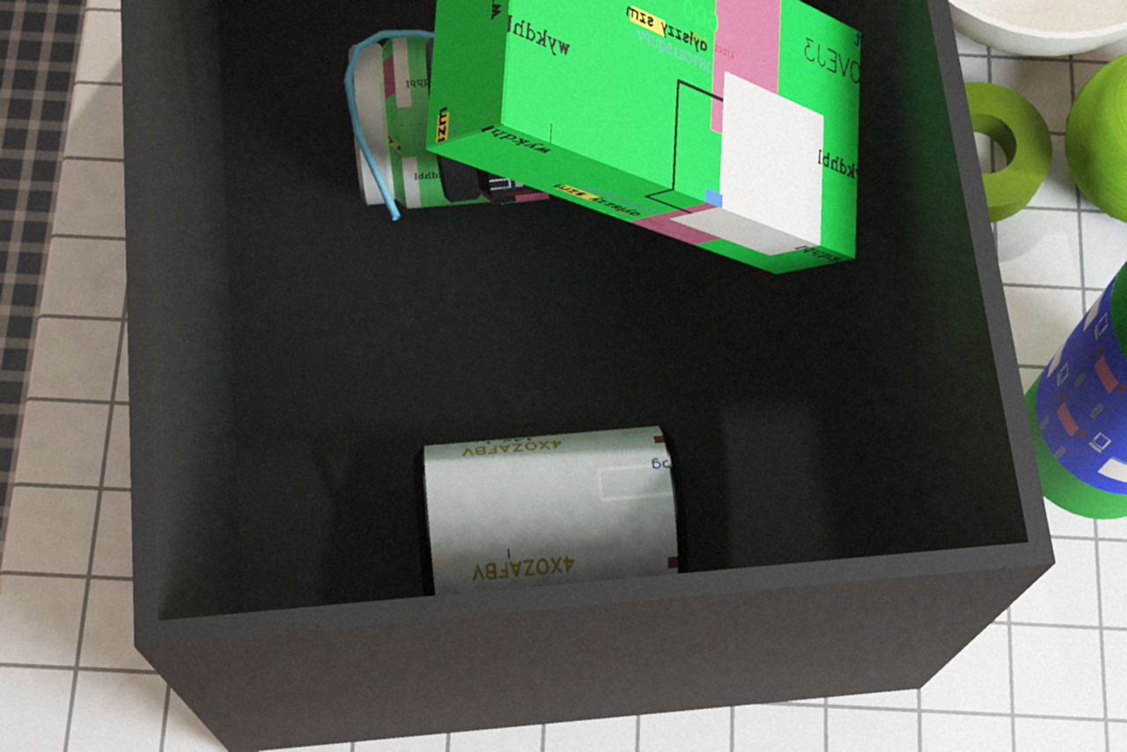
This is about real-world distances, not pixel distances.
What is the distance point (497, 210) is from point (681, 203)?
24.4cm

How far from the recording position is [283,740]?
2.597 ft

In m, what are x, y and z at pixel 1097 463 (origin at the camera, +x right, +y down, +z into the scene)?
(0.225, 0.037, 0.798)

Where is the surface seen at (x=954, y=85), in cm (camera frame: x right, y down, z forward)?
(14.1, -10.4, 68.1)

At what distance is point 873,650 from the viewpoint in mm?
733

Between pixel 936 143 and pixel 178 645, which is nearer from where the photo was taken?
pixel 178 645

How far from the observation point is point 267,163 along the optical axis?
904 millimetres

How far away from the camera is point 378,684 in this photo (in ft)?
2.300

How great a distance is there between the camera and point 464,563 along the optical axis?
2.529 ft

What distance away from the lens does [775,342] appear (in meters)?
0.879

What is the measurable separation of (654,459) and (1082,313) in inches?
9.50

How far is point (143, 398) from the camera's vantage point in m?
0.633

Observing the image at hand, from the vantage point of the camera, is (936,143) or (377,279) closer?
(936,143)

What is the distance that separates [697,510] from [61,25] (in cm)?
112.6

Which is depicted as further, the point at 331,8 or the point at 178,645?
the point at 331,8

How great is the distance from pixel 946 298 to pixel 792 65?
0.340ft

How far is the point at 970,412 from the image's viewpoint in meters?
0.681
